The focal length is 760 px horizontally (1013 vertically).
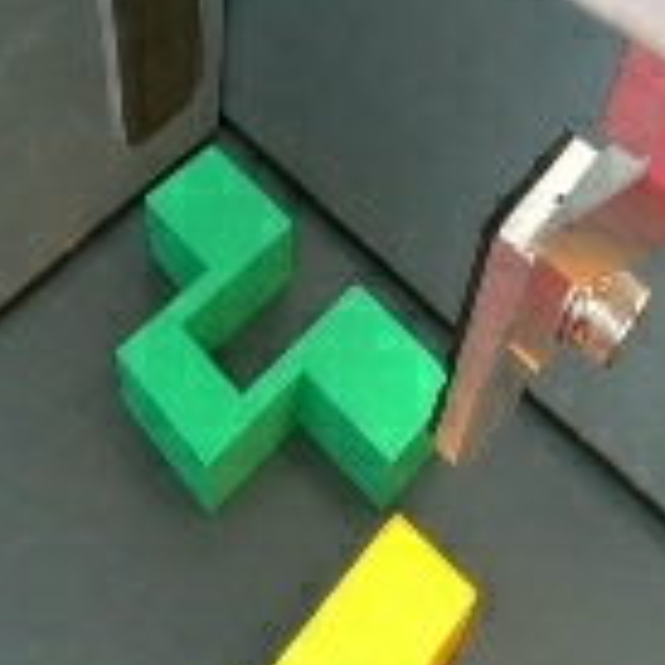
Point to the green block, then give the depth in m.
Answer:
(211,400), 0.314 m

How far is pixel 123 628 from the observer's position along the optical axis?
292 millimetres

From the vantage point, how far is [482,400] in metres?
0.133

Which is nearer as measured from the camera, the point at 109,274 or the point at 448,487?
the point at 448,487

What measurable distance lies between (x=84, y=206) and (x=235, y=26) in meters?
0.110

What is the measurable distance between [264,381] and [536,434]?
0.128m

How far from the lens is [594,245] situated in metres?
0.108

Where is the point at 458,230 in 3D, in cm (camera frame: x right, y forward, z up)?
(5.7, 36.4, 3.5)

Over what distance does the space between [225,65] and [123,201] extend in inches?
3.30

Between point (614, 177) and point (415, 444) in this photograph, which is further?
point (415, 444)

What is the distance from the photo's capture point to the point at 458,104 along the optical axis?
34.1 centimetres

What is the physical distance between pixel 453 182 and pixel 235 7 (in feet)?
0.472

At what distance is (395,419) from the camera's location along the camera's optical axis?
12.51 inches

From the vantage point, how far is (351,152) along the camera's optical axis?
0.389 m

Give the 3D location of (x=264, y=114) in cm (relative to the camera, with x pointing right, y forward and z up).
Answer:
(-3.8, 42.2, 8.9)

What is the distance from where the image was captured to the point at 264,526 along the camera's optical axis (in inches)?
12.63

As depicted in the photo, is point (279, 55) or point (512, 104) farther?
point (279, 55)

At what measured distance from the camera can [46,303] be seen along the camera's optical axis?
1.213 feet
